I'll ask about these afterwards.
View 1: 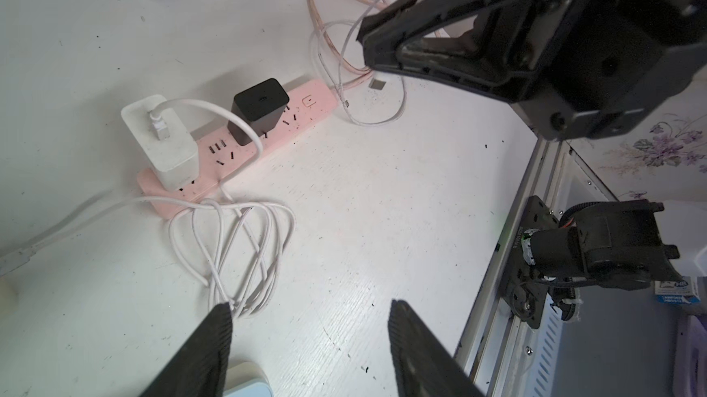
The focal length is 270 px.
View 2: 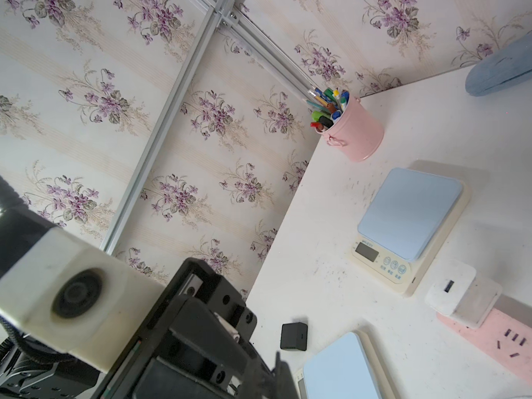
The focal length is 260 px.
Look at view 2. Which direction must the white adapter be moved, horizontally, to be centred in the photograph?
left

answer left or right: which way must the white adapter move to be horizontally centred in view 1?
right

